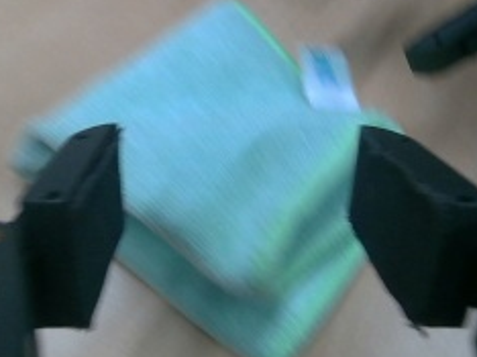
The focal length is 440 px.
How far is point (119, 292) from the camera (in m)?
0.168
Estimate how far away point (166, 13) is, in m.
0.236
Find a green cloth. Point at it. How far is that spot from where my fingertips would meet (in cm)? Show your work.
Where the fingertips would meet: at (249, 173), depth ≈ 11.2 cm
Green cloth: at (237, 241), depth ≈ 16.9 cm
Forward = object depth − fingertip depth = 16.9 − 11.2 = 5.7 cm
Right of the fingertips ≈ 0.1 cm
Down from the fingertips ≈ 2.7 cm
Distance = √(forward² + right² + down²) = √(5.7² + 0.1² + 2.7²) = 6.3 cm
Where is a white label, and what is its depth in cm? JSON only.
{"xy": [329, 84], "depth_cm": 22.7}
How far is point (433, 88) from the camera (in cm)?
24.0
